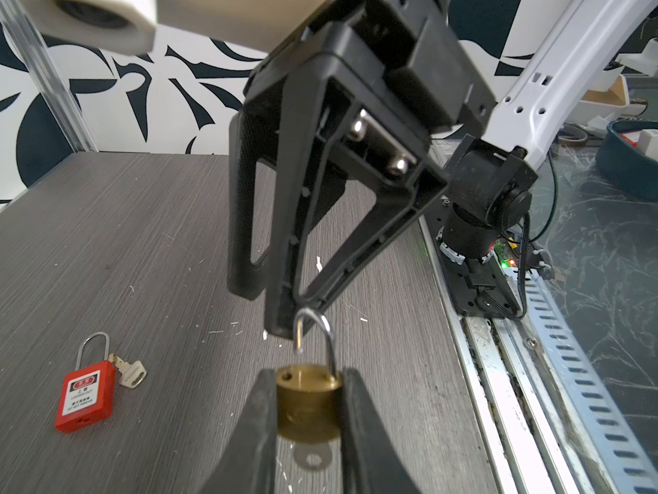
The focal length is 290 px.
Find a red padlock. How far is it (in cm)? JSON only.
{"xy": [86, 397], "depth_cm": 26.8}
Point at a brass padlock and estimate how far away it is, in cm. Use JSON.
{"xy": [309, 384], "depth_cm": 8.3}
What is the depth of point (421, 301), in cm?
35.9
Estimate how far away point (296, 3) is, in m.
0.095
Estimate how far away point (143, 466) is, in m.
0.247
